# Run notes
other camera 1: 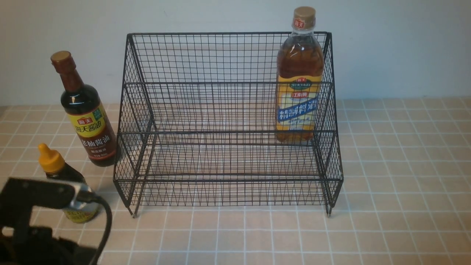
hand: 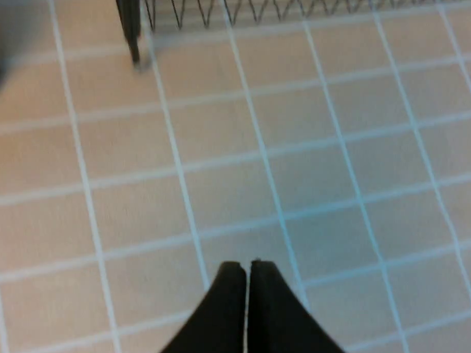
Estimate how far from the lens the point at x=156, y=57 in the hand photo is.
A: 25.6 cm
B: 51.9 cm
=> A
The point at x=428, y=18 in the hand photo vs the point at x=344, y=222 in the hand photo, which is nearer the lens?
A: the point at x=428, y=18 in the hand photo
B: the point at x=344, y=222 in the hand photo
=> B
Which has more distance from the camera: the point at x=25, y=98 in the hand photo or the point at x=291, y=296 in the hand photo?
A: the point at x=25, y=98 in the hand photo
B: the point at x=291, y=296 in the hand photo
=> A
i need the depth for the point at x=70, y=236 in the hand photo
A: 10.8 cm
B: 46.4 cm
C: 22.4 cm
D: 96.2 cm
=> C
